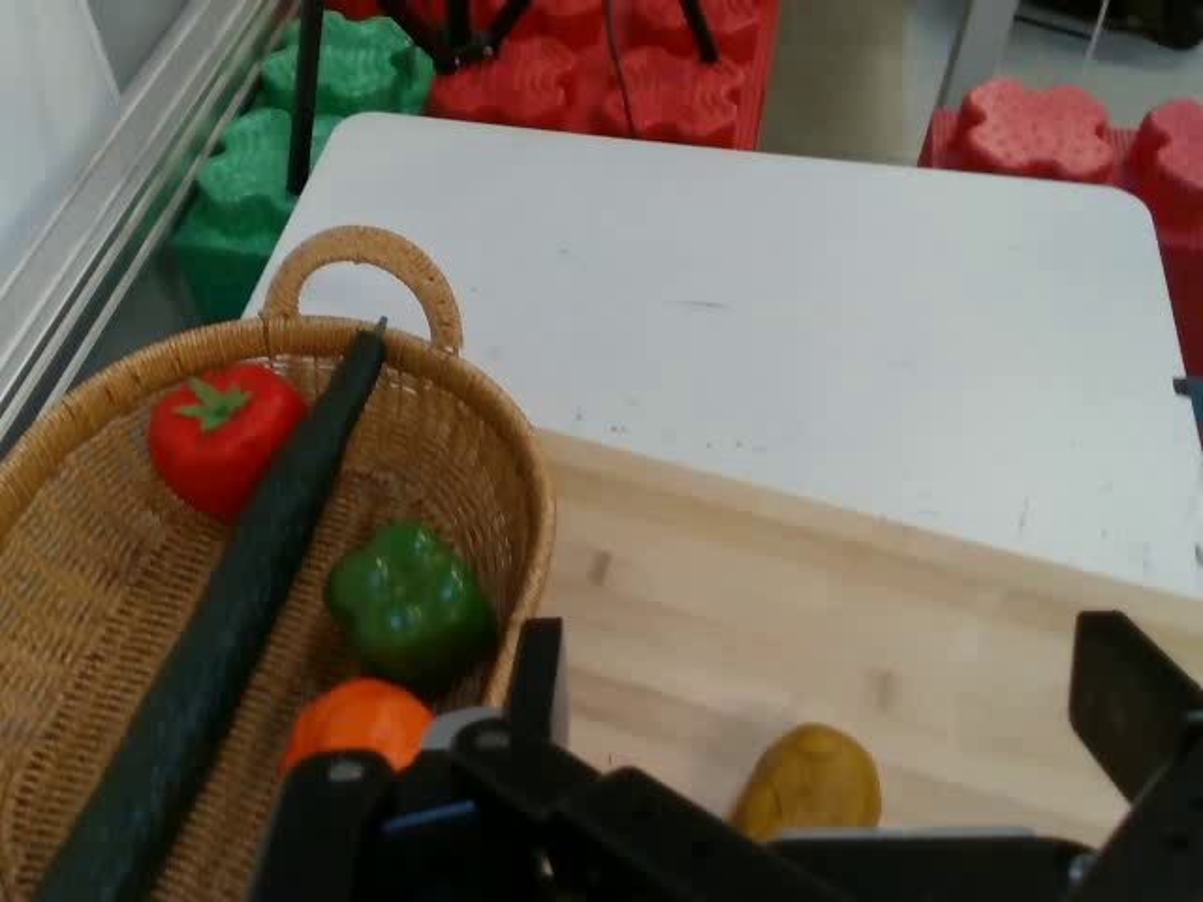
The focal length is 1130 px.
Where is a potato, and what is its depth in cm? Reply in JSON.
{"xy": [814, 782], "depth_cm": 46.4}
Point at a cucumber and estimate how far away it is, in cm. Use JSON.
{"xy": [226, 637], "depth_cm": 50.1}
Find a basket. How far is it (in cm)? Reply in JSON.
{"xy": [499, 470], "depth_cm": 58.2}
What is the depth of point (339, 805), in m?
0.115
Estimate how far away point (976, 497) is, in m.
0.625
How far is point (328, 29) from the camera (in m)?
1.031
